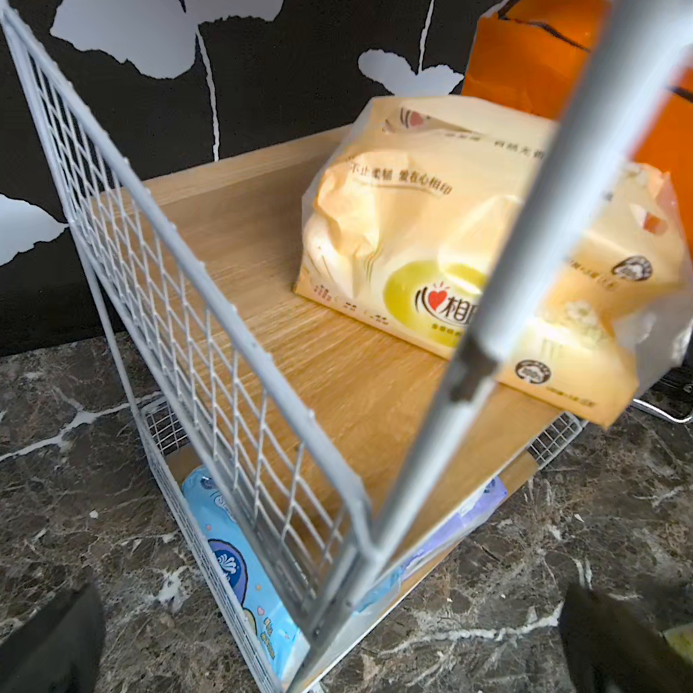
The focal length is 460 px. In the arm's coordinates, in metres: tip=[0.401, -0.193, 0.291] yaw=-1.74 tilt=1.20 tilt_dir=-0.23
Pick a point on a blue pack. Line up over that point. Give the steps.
Blue pack: at (281, 639)
Going straight down, the gripper lands at: (323, 643)
Offset right in the picture ~ -0.002 m
Offset up in the picture ~ 0.037 m
Picture right, in the arm's axes = (cos(yaw), sin(yaw)) = (cos(-1.74), sin(-1.74)) = (-0.168, -0.986)
Picture up, in the arm's axes = (-sin(yaw), cos(yaw)) = (0.986, -0.168)
Move = offset right * picture right + offset up * picture up = -0.002 * (-0.168, -0.986) + 0.037 * (0.986, -0.168) = (0.037, -0.004) m
Goal = tip + move = (0.401, -0.193) + (0.037, -0.004) = (0.438, -0.197) m
Length of the move = sqrt(0.037**2 + (-0.004)**2) = 0.037 m
Lined up before moving (within 0.02 m)? 0.037 >= 0.02, so no
